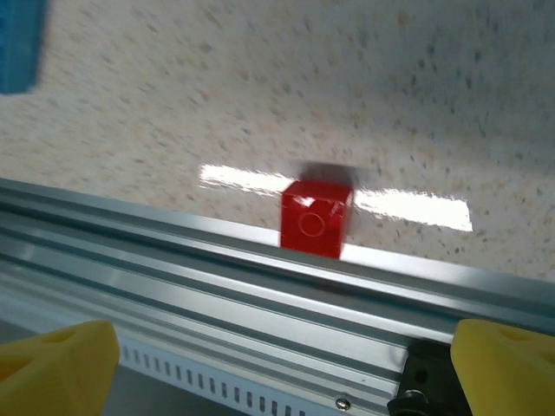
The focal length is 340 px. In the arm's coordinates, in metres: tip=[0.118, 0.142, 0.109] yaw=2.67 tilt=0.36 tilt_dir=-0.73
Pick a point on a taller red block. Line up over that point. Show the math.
Taller red block: pixel (315, 207)
Spot straight below the gripper: (339, 228)
Error right in the picture ≈ -0.012 m
Error up in the picture ≈ 0.010 m
Picture right, in the arm's axes = (cos(yaw), sin(yaw)) = (cos(2.67), sin(2.67)) = (-0.891, 0.454)
Picture up, in the arm's axes = (-sin(yaw), cos(yaw)) = (-0.454, -0.891)
Move = error right × picture right + error up × picture up = -0.012 × (-0.891, 0.454) + 0.010 × (-0.454, -0.891) = (0.006, -0.014) m
Goal = tip + move = (0.118, 0.142) + (0.006, -0.014) = (0.124, 0.128) m
Distance to move = √(0.006² + (-0.014)²) = 0.015 m
Already lined up (within 0.02 m)? 0.015 < 0.02, so yes
